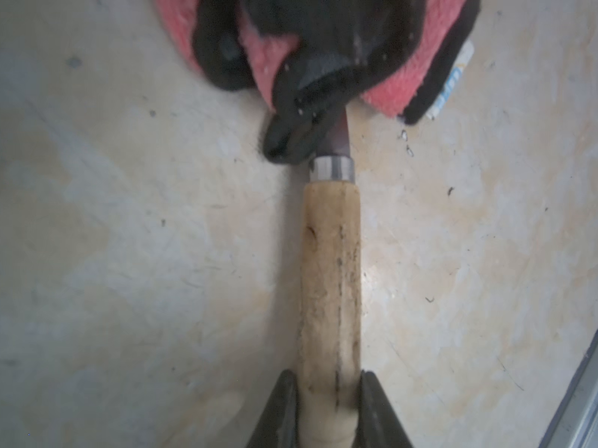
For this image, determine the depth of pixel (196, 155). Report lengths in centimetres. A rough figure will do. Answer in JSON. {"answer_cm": 8}
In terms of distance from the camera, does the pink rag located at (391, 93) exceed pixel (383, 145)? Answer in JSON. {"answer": false}
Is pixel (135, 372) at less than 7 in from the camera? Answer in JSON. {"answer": true}
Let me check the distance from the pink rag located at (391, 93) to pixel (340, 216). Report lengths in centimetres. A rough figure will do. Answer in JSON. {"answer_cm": 4}
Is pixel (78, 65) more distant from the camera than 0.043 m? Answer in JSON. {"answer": true}
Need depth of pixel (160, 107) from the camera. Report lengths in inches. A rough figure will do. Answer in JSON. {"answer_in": 3}
